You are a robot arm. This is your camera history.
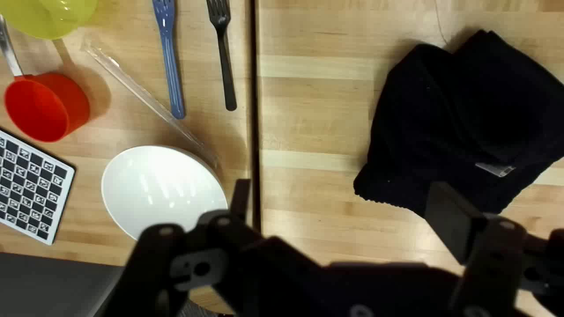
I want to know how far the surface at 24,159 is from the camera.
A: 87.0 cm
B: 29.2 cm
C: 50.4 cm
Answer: C
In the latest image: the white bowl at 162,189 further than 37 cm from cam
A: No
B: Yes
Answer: B
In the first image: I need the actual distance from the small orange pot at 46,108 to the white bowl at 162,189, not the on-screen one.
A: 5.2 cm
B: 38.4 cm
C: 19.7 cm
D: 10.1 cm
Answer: C
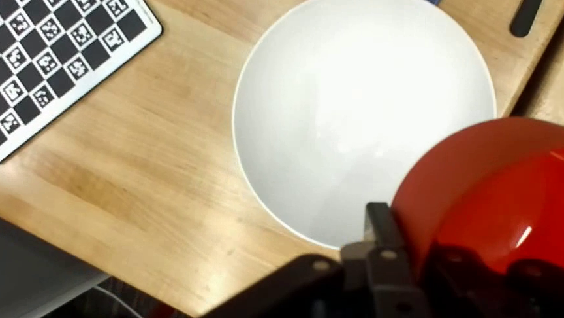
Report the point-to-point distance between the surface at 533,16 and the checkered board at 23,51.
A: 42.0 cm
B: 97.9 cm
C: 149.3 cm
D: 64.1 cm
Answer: A
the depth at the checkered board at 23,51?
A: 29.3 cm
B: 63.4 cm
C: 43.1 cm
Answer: C
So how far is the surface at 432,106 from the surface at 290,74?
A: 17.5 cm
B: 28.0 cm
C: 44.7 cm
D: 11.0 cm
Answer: D
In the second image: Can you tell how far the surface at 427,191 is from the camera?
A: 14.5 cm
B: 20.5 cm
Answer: A
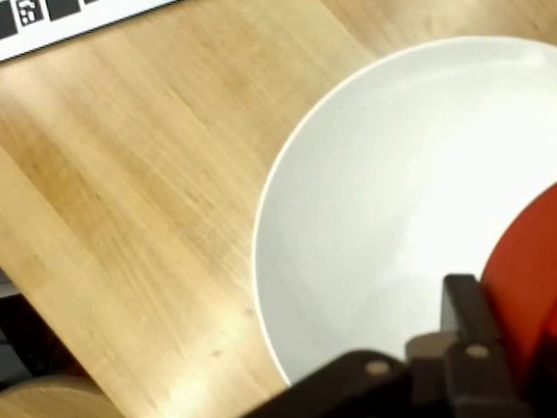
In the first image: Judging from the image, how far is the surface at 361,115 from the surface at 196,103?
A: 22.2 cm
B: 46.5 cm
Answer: A
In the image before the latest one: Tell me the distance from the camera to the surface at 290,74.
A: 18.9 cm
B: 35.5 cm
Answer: B
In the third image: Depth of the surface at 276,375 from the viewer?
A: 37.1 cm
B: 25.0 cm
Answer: A
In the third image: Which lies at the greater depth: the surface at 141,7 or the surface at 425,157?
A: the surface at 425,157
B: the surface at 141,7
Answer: B
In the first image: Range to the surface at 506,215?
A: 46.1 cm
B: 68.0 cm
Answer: A
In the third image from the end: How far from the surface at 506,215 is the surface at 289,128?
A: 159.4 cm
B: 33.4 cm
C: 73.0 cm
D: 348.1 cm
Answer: B
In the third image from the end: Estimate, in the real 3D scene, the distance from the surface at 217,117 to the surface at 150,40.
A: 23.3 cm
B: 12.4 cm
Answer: B
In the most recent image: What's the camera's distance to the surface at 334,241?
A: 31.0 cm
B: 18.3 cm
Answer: A
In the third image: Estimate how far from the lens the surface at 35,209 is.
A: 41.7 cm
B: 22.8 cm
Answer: A
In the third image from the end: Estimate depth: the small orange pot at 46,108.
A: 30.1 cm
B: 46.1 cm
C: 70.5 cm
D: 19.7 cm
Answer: B
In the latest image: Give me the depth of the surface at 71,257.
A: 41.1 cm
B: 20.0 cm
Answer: A
